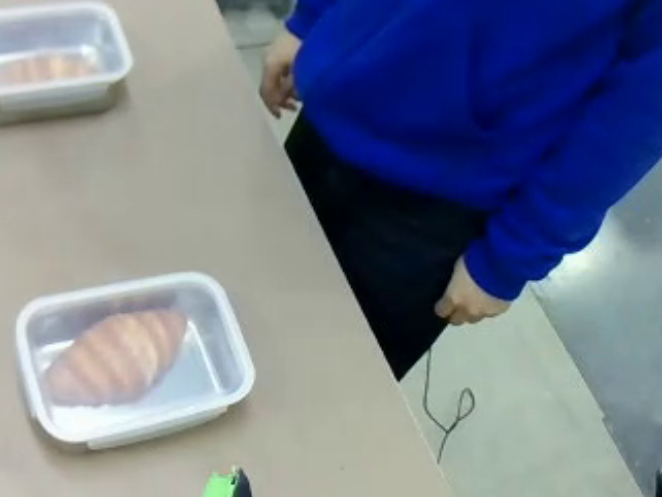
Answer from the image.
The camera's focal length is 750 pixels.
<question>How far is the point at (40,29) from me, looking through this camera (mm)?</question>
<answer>818 millimetres</answer>
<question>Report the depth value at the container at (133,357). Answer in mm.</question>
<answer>655 millimetres</answer>
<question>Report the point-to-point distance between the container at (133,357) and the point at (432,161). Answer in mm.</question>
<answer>341 millimetres</answer>
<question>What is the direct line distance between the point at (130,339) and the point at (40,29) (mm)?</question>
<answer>405 millimetres</answer>
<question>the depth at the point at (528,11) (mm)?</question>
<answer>578 millimetres</answer>
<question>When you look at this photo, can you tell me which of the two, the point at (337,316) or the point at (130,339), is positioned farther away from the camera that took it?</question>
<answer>the point at (337,316)</answer>
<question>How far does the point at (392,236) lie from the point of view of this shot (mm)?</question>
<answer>827 millimetres</answer>
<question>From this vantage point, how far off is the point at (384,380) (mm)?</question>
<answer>747 millimetres</answer>
